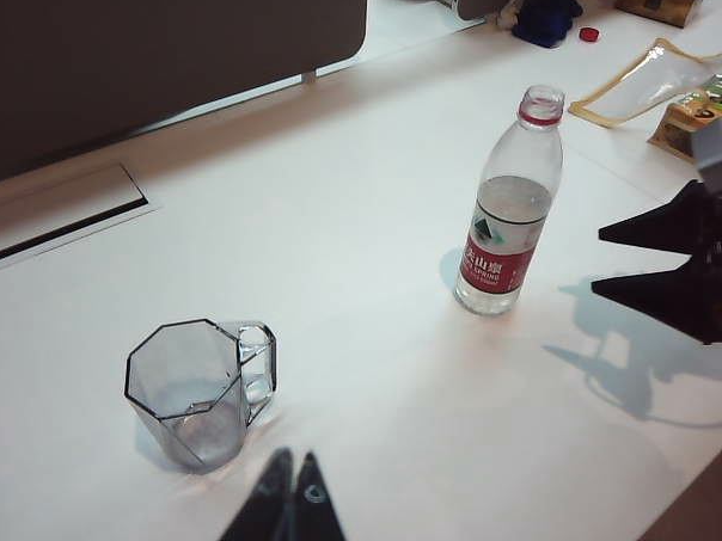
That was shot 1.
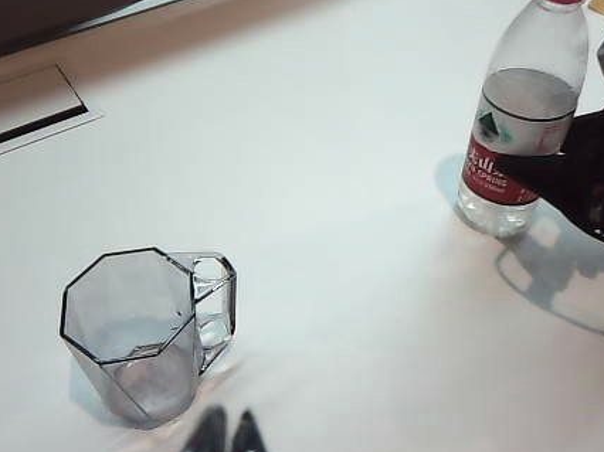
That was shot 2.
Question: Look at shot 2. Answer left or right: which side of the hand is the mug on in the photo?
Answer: Left

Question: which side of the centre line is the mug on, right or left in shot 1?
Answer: Left

